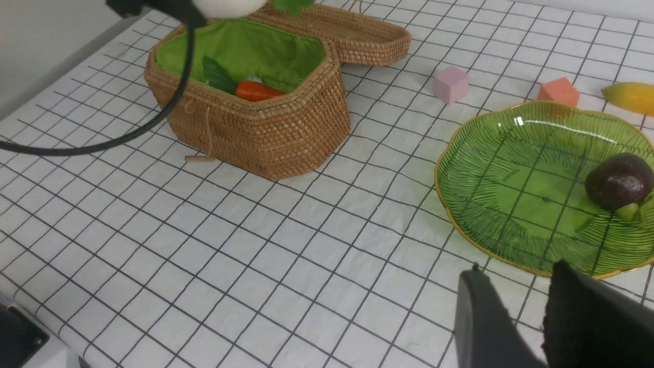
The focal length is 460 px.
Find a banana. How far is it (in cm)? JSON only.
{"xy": [630, 95], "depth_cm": 60.1}
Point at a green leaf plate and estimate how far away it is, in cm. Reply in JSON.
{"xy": [521, 156], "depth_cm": 58.5}
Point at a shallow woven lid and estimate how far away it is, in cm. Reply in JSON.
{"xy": [330, 19], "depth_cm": 78.5}
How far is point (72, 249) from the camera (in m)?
0.604
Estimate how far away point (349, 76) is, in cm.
74.7
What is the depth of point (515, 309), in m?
0.466
